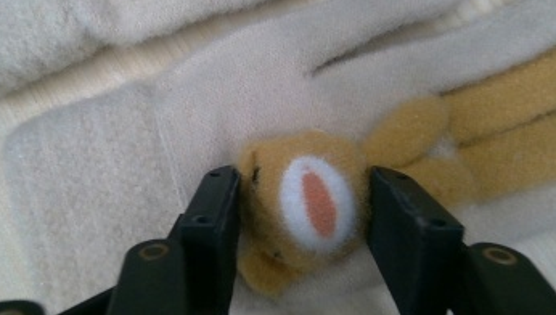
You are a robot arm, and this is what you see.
**Does the camera see the spot at pixel (147, 130) at a greater distance than the spot at pixel (421, 277)? Write 1 for yes and 0 for no.**
1

**Length of the straight line joining the spot at pixel (256, 298) and the spot at pixel (470, 161)?**
7.8 cm

**Let me know the depth of the spot at pixel (470, 161).**
Roughly 10.7 cm from the viewpoint.

**Are the camera and the spot at pixel (547, 87) separated by more than 7 cm? Write 1 for yes and 0 for no.**
1

**Estimate the real-world distance between the spot at pixel (92, 195) and the spot at pixel (147, 130).**
Straight line: 2.5 cm.

**Could you estimate how far the spot at pixel (531, 147) is from the camera?**
Roughly 10.9 cm from the viewpoint.

**How far from the camera would you say the spot at pixel (256, 298) is?**
Around 10.8 cm.

